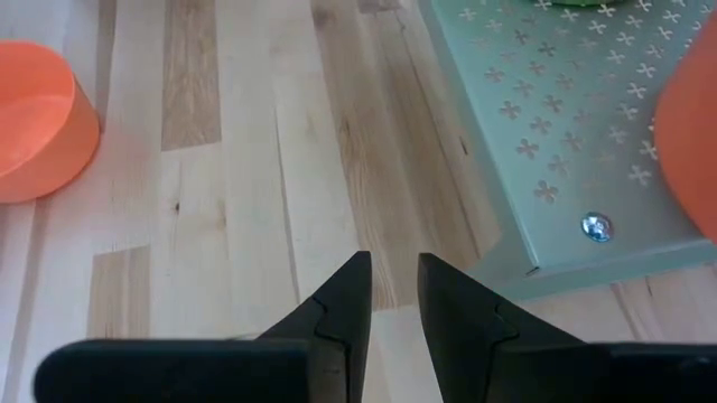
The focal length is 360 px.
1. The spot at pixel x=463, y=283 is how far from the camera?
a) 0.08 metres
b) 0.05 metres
a) 0.08 metres
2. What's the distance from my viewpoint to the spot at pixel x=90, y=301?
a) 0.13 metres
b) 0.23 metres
b) 0.23 metres
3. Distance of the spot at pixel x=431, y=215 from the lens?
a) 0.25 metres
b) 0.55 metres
a) 0.25 metres
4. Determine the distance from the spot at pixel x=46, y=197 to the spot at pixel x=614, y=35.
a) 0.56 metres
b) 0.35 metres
b) 0.35 metres
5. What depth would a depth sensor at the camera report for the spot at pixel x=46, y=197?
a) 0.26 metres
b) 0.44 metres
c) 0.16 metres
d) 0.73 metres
a) 0.26 metres
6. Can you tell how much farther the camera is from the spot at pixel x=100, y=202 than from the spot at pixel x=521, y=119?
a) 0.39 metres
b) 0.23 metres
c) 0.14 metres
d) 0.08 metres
c) 0.14 metres
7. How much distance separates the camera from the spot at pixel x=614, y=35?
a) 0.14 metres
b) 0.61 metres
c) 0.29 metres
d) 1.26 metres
a) 0.14 metres
